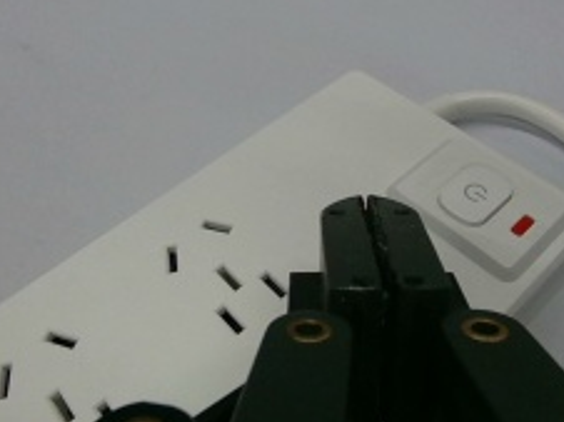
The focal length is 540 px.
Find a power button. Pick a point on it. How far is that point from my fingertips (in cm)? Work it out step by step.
Where the fingertips would meet: at (361, 238), depth ≈ 11.2 cm
Power button: at (475, 193), depth ≈ 13.4 cm
Forward = object depth - fingertip depth = 13.4 - 11.2 = 2.2 cm
Right of the fingertips ≈ 3.0 cm
Down from the fingertips ≈ -1.0 cm
Distance = √(forward² + right² + down²) = √(2.2² + 3.0² + (-1.0)²) = 3.9 cm
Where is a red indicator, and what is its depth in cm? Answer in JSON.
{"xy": [522, 225], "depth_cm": 12.8}
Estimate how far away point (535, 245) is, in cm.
12.4
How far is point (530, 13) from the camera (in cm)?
22.3
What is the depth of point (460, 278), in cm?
12.2
